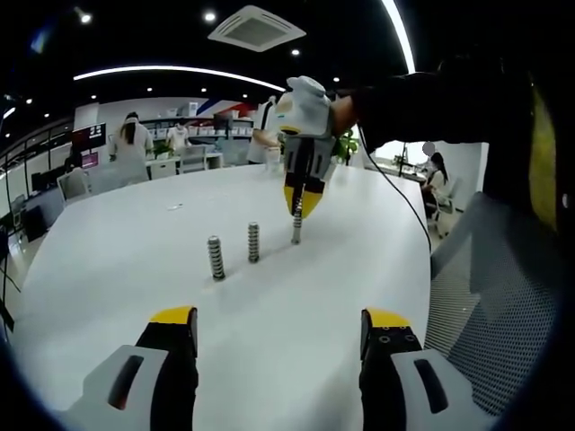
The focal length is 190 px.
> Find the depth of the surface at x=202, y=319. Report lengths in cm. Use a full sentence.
In this image, the depth of the surface at x=202, y=319 is roughly 16.5 centimeters.
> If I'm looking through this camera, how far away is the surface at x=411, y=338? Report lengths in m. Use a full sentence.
Seen from the camera, the surface at x=411, y=338 lies at a depth of 0.066 meters.
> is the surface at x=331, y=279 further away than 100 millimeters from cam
yes
